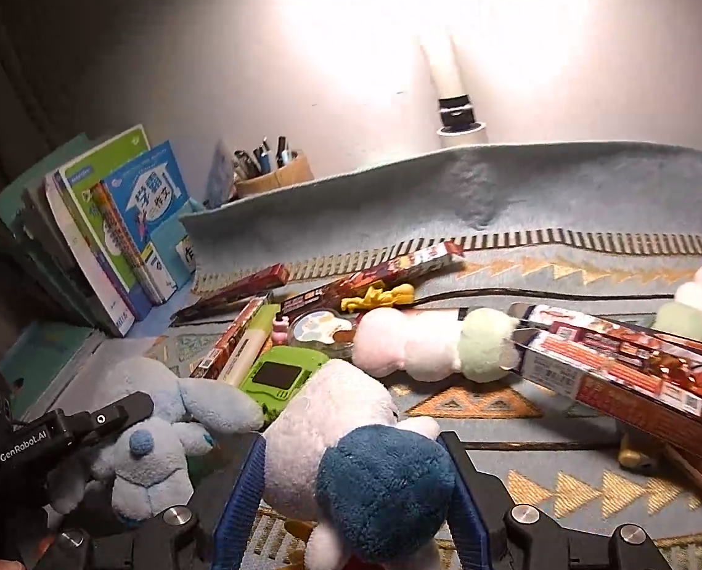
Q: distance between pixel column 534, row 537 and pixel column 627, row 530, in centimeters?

I get 2.5cm.

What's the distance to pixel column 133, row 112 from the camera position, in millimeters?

Maybe 504mm.

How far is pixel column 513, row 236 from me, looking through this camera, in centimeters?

Close to 32.8cm.

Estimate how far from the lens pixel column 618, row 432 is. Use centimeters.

I'd say 16.3cm.

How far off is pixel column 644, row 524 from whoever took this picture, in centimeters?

Close to 11.6cm.

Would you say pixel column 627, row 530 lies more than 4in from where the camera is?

No

